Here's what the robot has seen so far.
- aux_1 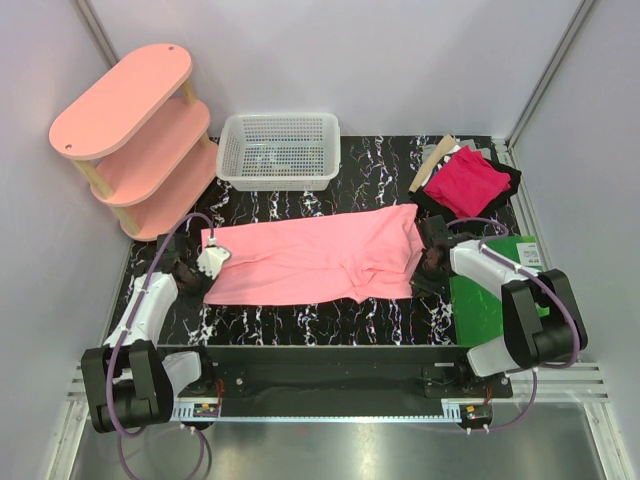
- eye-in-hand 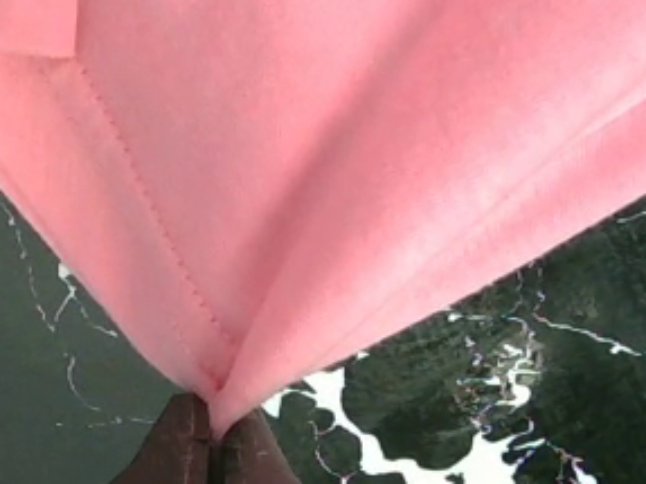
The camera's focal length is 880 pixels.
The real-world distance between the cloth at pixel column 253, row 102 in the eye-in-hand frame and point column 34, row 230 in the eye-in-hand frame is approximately 4.5 centimetres.
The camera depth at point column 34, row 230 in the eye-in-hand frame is 14.7 centimetres.
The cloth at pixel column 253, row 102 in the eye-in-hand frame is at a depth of 13.5 centimetres.
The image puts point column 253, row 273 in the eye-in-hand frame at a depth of 14.3 centimetres.
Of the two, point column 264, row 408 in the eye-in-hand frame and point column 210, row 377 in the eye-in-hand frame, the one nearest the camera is point column 210, row 377 in the eye-in-hand frame.
